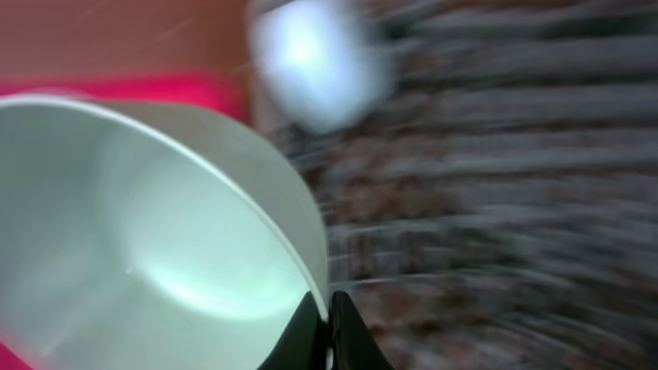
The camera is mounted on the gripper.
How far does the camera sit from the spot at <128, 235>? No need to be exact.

133 millimetres.

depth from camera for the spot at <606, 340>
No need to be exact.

338 millimetres.

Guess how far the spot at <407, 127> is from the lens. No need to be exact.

352 millimetres.

